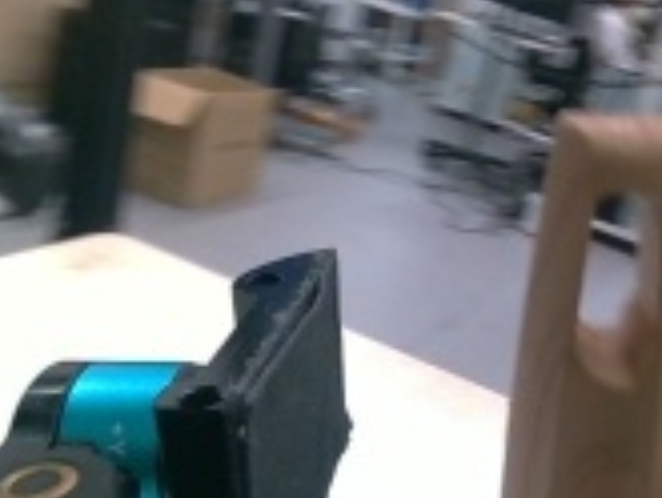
Prompt: Of pixel (359,10) and pixel (467,287), which is a longer way from the camera? Answer in a sentence.
Response: That's pixel (359,10).

Prompt: Pixel (491,94) closer than pixel (86,263)? True or false?
Response: False.

Prompt: Can you tell how far pixel (455,222) is from the camera? Roughly is fine. Answer in a sentence.
Response: The depth is 330 centimetres.

Prompt: please estimate depth for pixel (270,38)
Roughly is fine. Tell me briefly.
Response: Looks like 370 centimetres.

Prompt: Checking: how far is pixel (86,263) from pixel (491,94)? Roughly is fine. Tell me briefly.
Response: Around 352 centimetres.

Prompt: Guess how far pixel (599,74) is from the lens. Roughly is fine. Tell me briefly.
Response: 366 centimetres or so.

Prompt: Distance from pixel (599,74) to pixel (270,38)? Roughly is fine. Tell me briefly.
Response: Somewhere around 140 centimetres.

